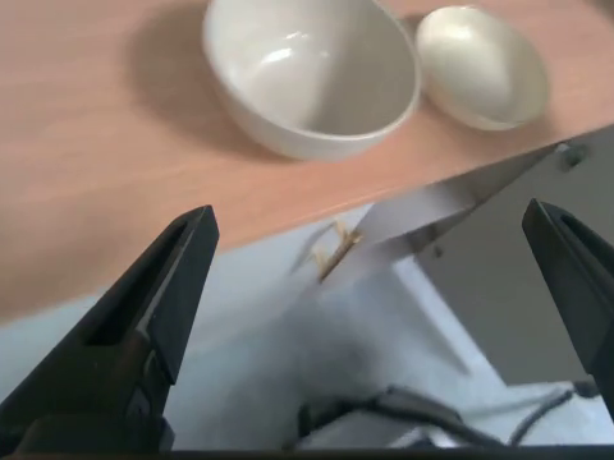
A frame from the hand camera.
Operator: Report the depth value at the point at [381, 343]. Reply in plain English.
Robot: The z-distance from the camera to the point at [381, 343] is 42.2 in.
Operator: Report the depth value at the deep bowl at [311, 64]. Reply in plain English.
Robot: The z-distance from the camera to the deep bowl at [311, 64] is 12.8 in.
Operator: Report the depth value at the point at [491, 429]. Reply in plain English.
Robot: The z-distance from the camera to the point at [491, 429] is 41.8 in.
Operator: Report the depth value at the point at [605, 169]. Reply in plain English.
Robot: The z-distance from the camera to the point at [605, 169] is 21.7 in.
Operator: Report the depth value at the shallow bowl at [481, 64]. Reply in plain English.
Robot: The z-distance from the camera to the shallow bowl at [481, 64] is 15.3 in.
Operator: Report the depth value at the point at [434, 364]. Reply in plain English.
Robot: The z-distance from the camera to the point at [434, 364] is 42.7 in.
